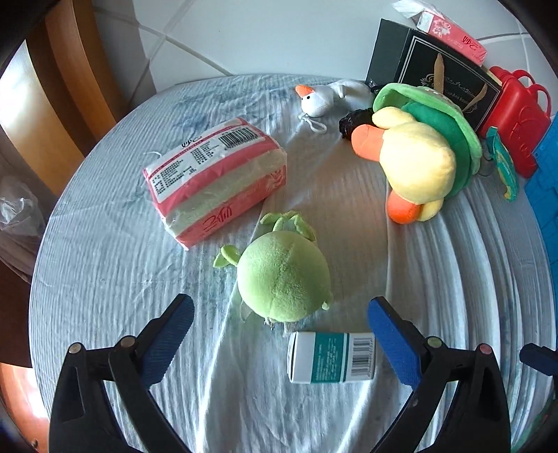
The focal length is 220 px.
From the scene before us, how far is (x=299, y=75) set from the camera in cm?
36.4

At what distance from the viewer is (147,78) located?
334 millimetres

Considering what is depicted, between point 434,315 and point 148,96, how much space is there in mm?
687

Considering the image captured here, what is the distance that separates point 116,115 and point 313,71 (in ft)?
1.489

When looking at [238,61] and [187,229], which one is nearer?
[187,229]

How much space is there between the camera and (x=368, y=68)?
1.097 feet

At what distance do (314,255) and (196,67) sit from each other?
0.483 meters

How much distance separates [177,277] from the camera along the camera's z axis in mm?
179

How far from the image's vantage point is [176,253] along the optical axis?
0.621 feet

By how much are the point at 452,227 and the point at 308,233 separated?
0.656ft

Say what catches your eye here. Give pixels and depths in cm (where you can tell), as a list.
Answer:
- red toy case (515, 111)
- blue container (548, 181)
- round green plush (284, 276): 13.4 cm
- black gift box (429, 70)
- pink tissue pack (216, 183): 15.8 cm
- small white-and-teal box (331, 357): 12.2 cm

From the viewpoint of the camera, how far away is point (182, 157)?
0.165 m

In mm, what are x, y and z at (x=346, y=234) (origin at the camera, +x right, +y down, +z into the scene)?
(66, -2, 202)

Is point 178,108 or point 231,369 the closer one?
point 231,369

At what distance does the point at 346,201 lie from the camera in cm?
21.9

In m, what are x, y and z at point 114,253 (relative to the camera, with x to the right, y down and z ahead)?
(-0.182, 0.019, 0.186)

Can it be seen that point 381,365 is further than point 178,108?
No

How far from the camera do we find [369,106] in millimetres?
265
